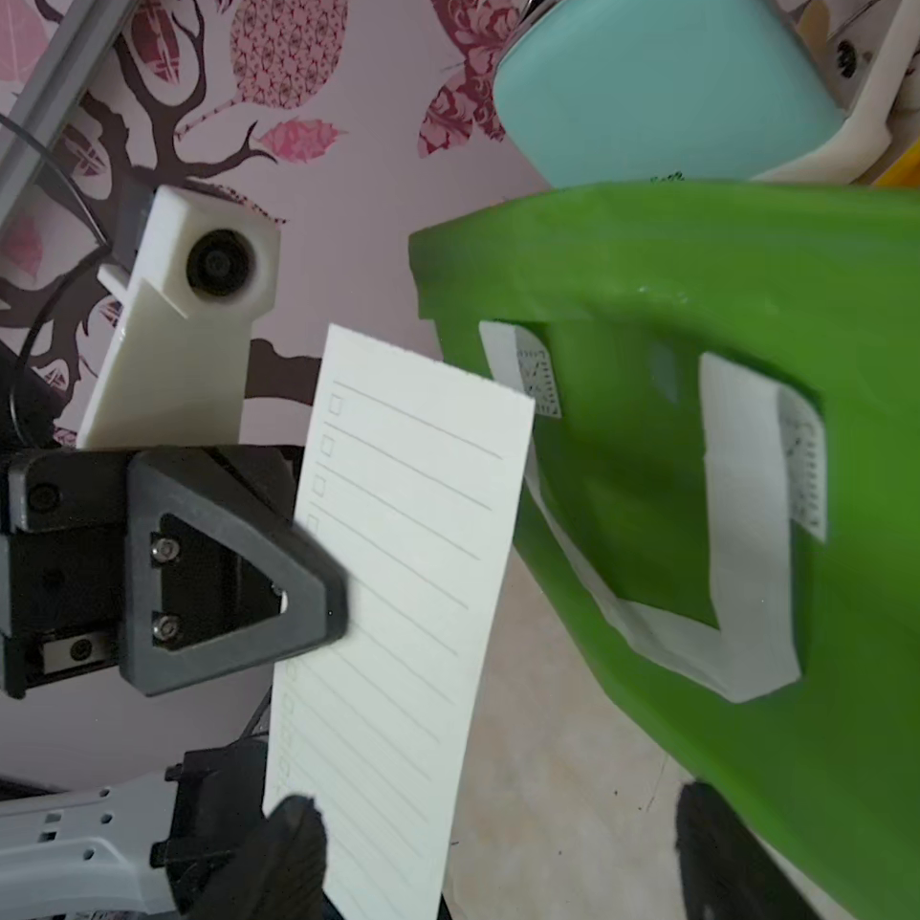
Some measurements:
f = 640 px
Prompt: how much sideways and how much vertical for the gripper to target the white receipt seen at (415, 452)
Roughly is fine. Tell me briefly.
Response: Slide 20 mm left and 25 mm up.

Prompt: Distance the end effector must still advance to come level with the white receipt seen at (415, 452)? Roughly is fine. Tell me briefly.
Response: Roughly 69 mm ahead of the tips.

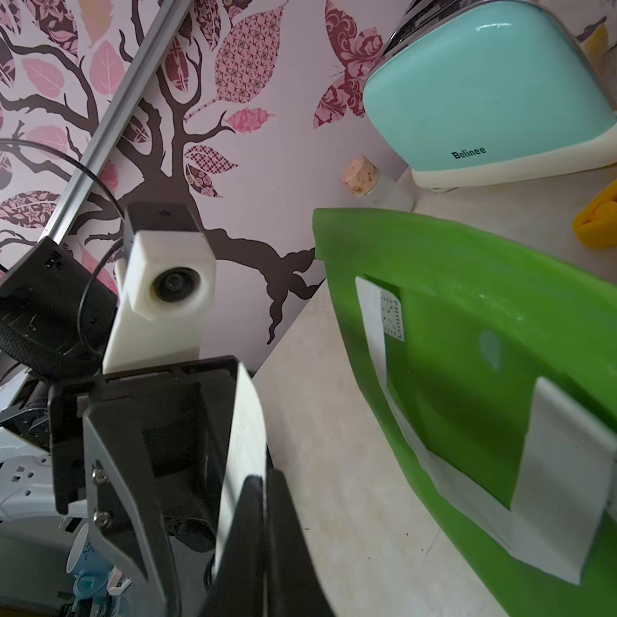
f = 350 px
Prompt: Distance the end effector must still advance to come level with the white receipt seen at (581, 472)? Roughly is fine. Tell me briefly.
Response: Roughly 9 mm ahead of the tips.

